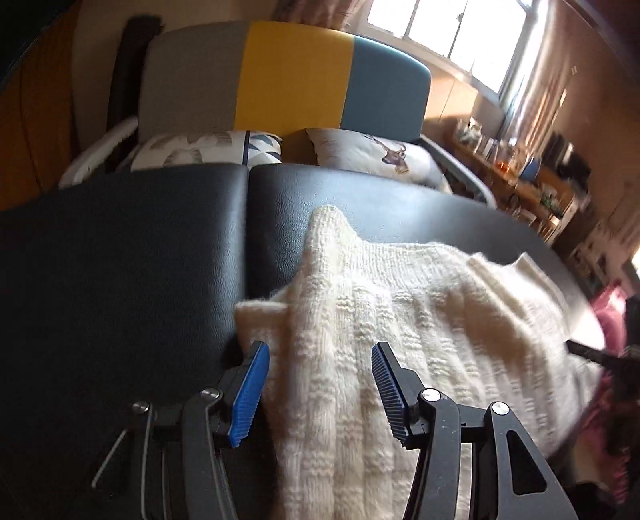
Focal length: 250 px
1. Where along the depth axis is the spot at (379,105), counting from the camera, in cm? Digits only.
73.5
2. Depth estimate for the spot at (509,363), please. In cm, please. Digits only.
14.6
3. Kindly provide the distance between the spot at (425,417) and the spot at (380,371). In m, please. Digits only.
0.037
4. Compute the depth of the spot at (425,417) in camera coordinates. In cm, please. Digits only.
7.1
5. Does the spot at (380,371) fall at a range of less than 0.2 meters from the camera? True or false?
true
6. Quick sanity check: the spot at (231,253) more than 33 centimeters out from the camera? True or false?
false
